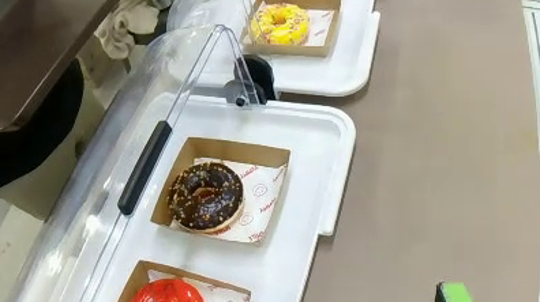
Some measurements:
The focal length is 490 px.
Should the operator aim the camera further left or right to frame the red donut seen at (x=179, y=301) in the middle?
Left
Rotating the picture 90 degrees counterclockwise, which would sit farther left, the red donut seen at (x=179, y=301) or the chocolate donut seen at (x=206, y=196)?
The chocolate donut
